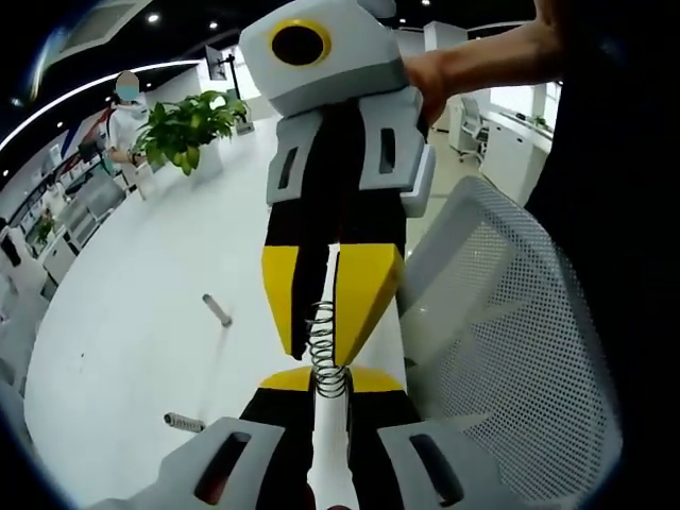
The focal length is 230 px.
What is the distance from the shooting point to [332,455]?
0.505ft

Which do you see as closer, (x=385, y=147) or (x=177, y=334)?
(x=385, y=147)

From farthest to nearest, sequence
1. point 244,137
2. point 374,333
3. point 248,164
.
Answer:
point 244,137, point 248,164, point 374,333

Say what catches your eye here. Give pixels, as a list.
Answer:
- grey mesh chair (510, 351)
- small coil spring (326, 351)

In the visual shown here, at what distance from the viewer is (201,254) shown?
364 mm

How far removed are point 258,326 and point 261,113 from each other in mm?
5453

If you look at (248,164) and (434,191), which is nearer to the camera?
(248,164)

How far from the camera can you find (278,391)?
0.251ft

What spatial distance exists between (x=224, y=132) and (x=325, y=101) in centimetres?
68.4

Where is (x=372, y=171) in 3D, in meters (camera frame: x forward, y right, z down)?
(0.083, 0.015, -0.037)

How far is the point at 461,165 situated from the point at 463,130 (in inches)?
20.21

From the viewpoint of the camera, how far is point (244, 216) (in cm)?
43.3

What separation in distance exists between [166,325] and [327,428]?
269 mm

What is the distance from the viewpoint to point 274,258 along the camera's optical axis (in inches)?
3.75

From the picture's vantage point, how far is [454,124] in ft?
8.022

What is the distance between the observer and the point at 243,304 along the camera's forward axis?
28.3 centimetres

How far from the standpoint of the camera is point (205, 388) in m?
0.201

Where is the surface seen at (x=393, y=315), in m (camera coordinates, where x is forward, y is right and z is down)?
(0.256, 0.070, 0.059)
